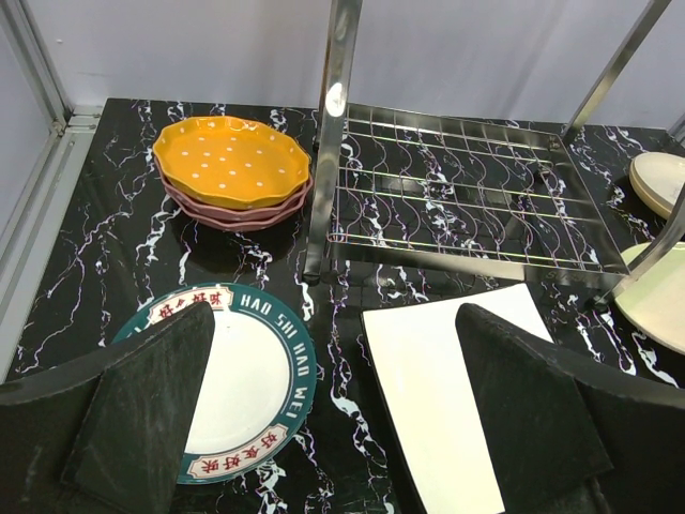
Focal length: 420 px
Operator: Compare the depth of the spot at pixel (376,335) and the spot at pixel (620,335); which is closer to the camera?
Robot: The spot at pixel (376,335)
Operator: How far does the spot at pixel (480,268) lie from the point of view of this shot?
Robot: About 48 centimetres
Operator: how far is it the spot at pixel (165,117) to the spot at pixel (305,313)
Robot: About 42 centimetres
